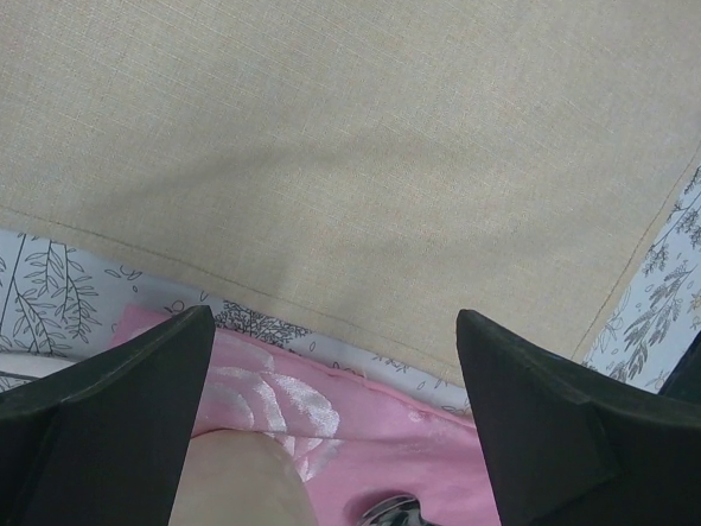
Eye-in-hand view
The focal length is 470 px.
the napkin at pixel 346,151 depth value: 0.224 meters
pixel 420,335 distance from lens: 0.265 meters
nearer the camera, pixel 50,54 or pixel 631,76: pixel 50,54
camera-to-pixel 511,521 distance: 0.104 meters
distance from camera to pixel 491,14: 0.227 meters
